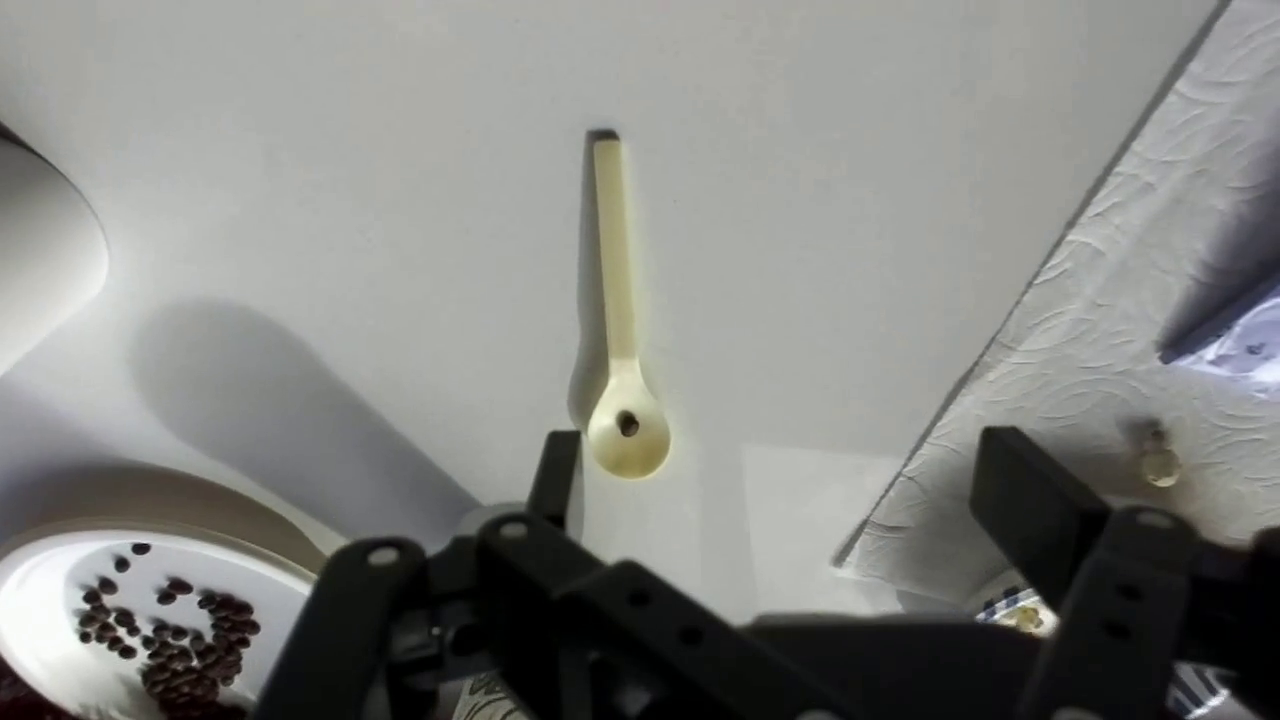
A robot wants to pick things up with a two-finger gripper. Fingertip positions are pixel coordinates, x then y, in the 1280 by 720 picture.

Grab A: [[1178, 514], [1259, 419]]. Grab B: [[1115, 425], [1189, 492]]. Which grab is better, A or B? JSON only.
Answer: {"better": "B", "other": "misses"}

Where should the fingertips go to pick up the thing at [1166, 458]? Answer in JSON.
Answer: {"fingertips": [[1121, 448], [1191, 466]]}

